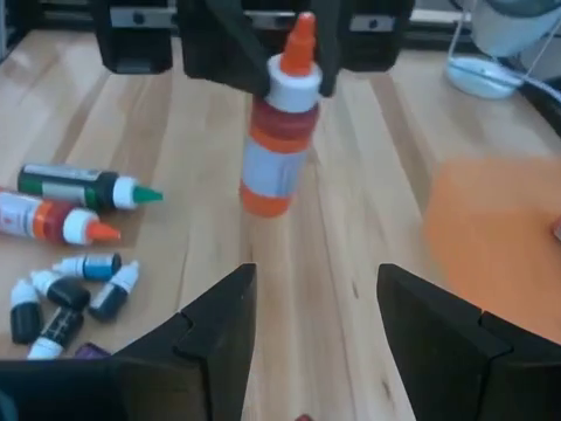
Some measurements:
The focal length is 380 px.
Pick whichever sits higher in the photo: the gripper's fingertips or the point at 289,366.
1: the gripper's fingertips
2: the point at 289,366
1
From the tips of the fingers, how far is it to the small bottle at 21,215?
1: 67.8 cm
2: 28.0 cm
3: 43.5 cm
2
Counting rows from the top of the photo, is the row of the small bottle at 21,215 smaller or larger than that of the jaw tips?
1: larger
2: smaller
2
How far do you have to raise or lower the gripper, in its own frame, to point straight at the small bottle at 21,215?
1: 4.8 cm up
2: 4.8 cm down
2
